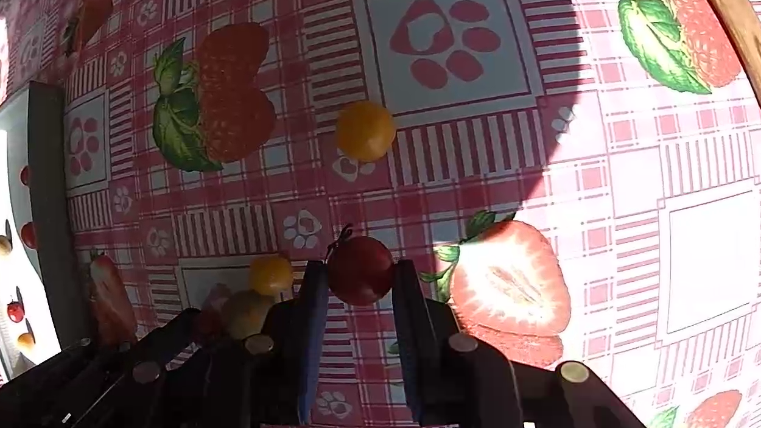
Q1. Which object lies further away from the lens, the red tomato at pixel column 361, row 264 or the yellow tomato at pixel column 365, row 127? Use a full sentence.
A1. In this photo, of the red tomato at pixel column 361, row 264 and the yellow tomato at pixel column 365, row 127, the more distant one is the yellow tomato.

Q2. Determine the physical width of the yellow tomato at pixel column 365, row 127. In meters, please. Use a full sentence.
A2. The breadth of the yellow tomato at pixel column 365, row 127 is about 0.024 m.

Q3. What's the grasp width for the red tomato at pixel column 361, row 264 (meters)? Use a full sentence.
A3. The red tomato at pixel column 361, row 264 is roughly 0.020 m across.

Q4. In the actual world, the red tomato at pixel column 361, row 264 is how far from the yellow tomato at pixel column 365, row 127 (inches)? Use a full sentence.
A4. The vector from the red tomato at pixel column 361, row 264 to the yellow tomato at pixel column 365, row 127 has a length of 2.3 in.

